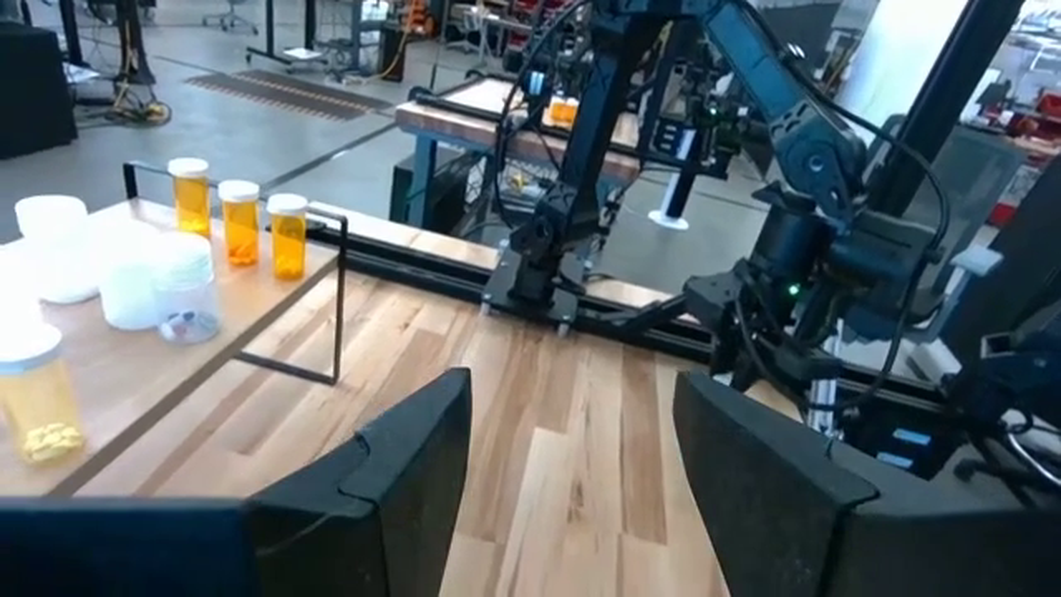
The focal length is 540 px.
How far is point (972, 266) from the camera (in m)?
1.630
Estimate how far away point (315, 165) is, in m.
3.272
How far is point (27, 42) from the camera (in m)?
2.490
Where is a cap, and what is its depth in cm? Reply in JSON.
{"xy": [289, 204], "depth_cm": 39.5}
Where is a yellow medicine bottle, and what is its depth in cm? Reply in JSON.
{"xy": [237, 191], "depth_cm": 39.5}
